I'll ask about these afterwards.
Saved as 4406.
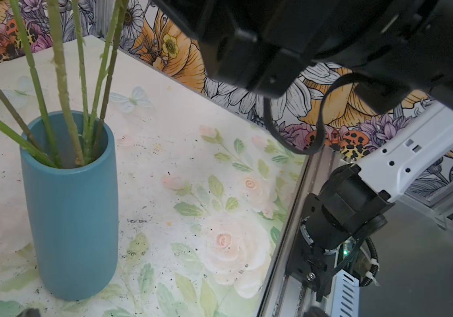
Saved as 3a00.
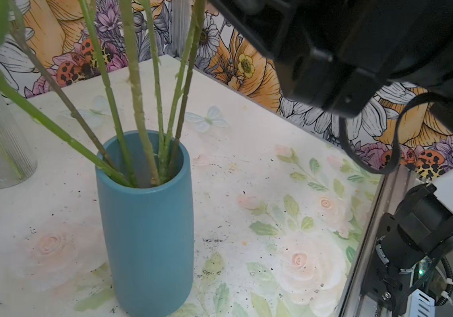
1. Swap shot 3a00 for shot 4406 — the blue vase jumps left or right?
left
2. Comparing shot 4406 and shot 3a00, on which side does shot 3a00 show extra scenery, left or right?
left
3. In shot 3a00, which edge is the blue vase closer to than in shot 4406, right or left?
right
